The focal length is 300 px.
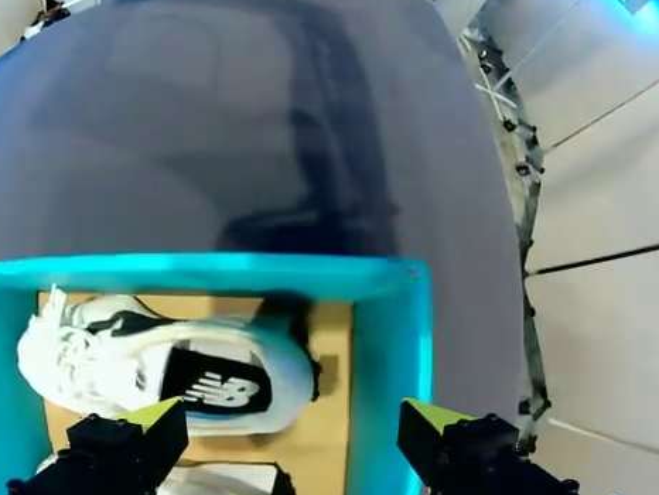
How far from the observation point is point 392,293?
18.6 centimetres

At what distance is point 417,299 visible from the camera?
15.1 cm

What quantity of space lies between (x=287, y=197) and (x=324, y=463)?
272 millimetres

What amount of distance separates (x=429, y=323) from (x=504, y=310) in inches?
9.51

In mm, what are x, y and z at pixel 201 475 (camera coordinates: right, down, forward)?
(-111, 203, 192)

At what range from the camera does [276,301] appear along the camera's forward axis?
0.879ft

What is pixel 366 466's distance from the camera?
0.19 m

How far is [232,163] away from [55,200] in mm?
236

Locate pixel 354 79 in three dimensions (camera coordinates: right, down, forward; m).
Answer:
(0.039, -0.227, 0.358)

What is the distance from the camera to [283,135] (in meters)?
0.32

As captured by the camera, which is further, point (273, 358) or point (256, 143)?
point (256, 143)

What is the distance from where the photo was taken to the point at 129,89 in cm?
30.1

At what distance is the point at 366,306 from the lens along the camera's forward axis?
0.780 feet

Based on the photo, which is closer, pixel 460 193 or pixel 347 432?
pixel 347 432

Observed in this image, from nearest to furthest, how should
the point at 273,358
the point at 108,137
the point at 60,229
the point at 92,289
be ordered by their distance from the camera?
the point at 273,358 → the point at 92,289 → the point at 60,229 → the point at 108,137

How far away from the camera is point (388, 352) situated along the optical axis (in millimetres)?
187

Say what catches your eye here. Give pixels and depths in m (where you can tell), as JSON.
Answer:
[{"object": "box wall", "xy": [393, 368], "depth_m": 0.175}, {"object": "dark logo", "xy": [170, 368]}]

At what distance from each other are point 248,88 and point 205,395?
1.118ft
